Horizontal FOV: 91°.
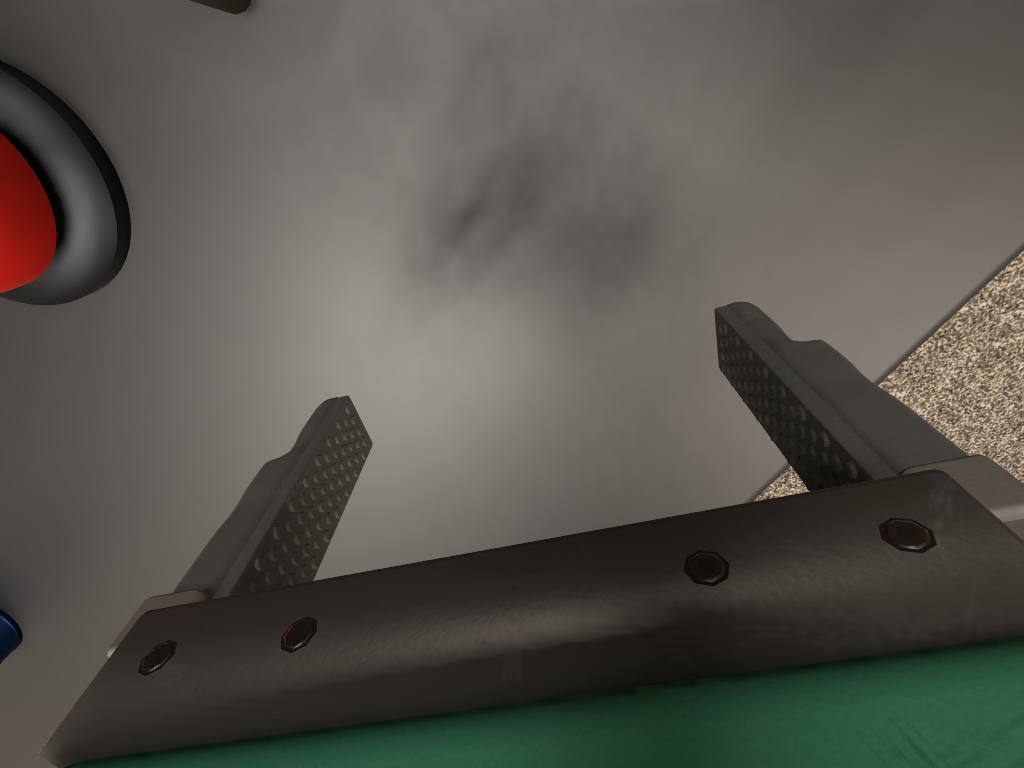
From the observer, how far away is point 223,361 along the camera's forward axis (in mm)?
233

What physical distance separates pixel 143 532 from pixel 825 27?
15.63 inches

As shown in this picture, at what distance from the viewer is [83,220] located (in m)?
0.19

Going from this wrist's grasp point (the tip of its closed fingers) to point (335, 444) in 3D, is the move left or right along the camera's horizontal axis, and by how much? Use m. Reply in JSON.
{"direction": "left", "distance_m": 0.055}

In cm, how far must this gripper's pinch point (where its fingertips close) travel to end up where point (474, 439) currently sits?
10.6

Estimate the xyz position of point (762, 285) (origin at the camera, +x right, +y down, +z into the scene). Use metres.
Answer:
(0.105, -0.041, 0.210)

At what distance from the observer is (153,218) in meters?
0.20

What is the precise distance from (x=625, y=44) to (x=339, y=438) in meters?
0.16

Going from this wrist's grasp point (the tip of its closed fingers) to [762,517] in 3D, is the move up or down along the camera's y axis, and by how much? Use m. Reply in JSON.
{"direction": "down", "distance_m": 0.017}

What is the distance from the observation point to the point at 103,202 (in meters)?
0.19

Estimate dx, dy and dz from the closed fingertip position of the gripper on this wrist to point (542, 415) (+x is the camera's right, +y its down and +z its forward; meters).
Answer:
(0.010, 0.016, 0.091)

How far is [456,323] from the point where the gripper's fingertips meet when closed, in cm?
7.9

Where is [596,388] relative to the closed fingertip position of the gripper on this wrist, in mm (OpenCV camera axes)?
(35, 3, 83)

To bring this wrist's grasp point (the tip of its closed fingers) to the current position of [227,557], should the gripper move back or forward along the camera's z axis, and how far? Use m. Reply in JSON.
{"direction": "back", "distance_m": 0.052}

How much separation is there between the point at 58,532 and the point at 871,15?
452 mm

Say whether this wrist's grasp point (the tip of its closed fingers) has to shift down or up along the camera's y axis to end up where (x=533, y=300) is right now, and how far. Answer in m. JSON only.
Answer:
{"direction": "up", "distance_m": 0.035}

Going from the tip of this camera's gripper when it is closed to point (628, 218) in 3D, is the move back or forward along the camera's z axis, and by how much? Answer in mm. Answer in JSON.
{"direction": "forward", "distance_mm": 45}

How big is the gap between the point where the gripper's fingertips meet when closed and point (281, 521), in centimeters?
7.7

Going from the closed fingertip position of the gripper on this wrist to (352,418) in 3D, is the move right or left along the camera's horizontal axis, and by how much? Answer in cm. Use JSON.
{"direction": "left", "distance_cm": 5.5}

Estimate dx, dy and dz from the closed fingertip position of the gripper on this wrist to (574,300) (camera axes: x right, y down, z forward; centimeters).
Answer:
(2.2, -3.5, 6.2)
